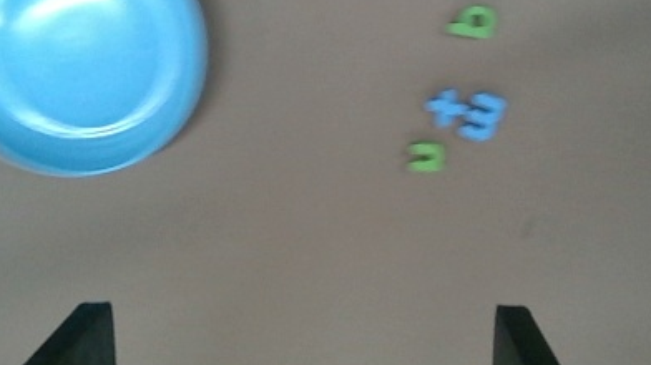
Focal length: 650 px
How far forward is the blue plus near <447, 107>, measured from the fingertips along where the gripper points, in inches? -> roughly 13.5 inches
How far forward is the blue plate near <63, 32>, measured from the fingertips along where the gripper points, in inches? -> roughly 12.8 inches
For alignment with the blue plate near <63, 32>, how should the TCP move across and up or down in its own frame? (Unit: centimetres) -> 20.1 centimetres left, then 8.4 centimetres up
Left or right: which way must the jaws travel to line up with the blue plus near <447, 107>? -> right
